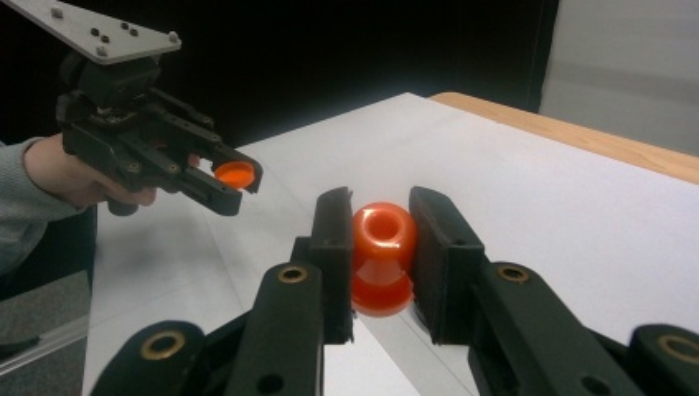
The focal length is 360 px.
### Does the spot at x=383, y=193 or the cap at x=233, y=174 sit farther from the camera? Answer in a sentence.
The spot at x=383, y=193 is the farther one.

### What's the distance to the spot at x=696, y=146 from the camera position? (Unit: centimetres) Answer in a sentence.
It's about 125.8 centimetres away.

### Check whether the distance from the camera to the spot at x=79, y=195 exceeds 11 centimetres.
Yep

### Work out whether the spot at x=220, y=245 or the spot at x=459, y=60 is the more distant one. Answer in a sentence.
That would be the spot at x=459, y=60.

